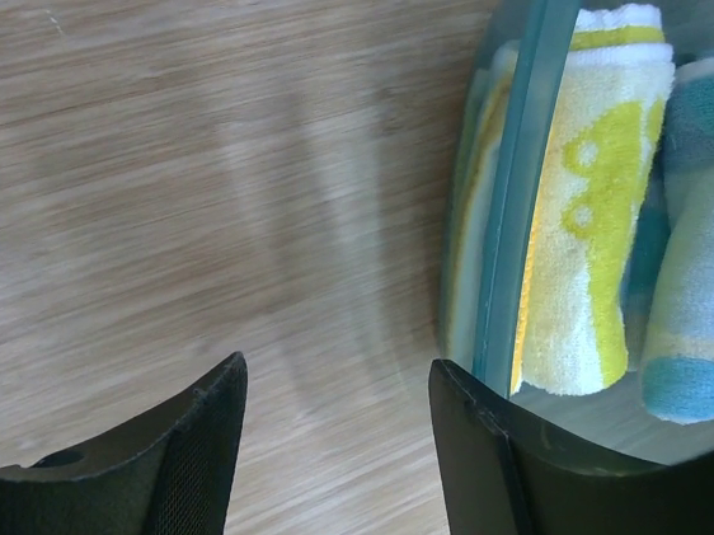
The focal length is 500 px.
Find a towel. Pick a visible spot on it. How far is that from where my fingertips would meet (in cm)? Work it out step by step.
Where the fingertips would meet: at (341, 366), depth: about 14.9 cm
Towel: at (700, 358), depth: about 18.6 cm
Forward = object depth - fingertip depth = 18.6 - 14.9 = 3.7 cm
Right of the fingertips: about 13.5 cm
Down from the fingertips: about 0.2 cm
Distance = sqrt(forward^2 + right^2 + down^2) = sqrt(3.7^2 + 13.5^2 + 0.2^2) = 14.0 cm
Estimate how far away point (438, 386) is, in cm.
13.2
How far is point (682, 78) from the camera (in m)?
0.18
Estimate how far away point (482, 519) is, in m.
0.09
